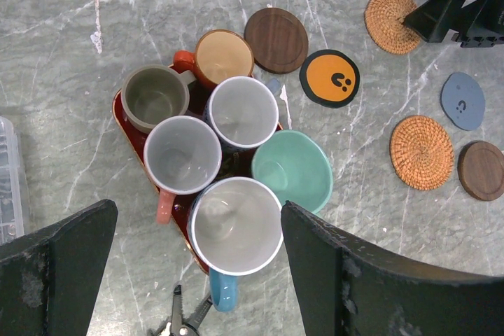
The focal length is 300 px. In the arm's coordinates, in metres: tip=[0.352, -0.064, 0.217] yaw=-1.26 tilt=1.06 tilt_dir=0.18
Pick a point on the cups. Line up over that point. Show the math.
Cups: pixel (182, 155)
Going straight down, the gripper lands at: (170, 211)
Gap right in the image ≈ 0.016 m
Gap up in the image ≈ 0.063 m
Image right, in the arm's axes = (cos(yaw), sin(yaw)) = (cos(-1.26), sin(-1.26)) = (0.306, -0.952)
Image up, in the arm's axes = (-sin(yaw), cos(yaw)) = (0.952, 0.306)
Move = gap right · image right + gap up · image up = 0.016 · (0.306, -0.952) + 0.063 · (0.952, 0.306) = (0.065, 0.004) m
Target = tip + move = (0.352, -0.064) + (0.065, 0.004) = (0.417, -0.060) m
Distance to move = √(0.065² + 0.004²) = 0.065 m
Lined up before the move (within 0.02 m)? 0.065 ≥ 0.02, so no
